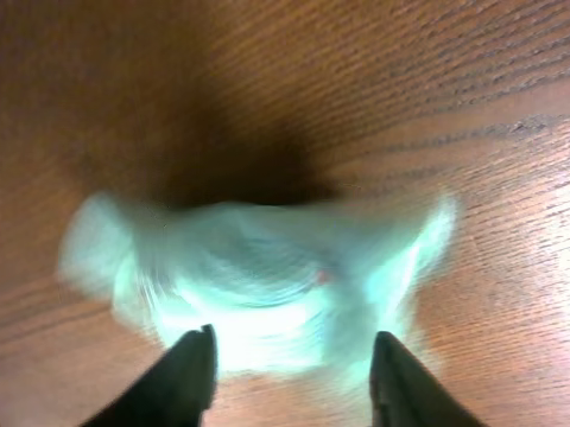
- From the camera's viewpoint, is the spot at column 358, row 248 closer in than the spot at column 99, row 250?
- Yes.
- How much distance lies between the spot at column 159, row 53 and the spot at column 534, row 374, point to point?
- My estimate is 7.8 inches.
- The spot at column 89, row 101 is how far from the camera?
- 5.9 inches, roughly.
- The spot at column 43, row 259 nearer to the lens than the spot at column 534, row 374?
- No.
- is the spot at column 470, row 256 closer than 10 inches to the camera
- Yes.
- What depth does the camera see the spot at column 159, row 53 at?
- The depth is 5.4 inches.
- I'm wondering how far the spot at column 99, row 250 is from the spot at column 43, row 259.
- Roughly 1.3 inches.
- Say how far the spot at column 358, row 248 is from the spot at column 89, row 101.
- They're about 4.6 inches apart.
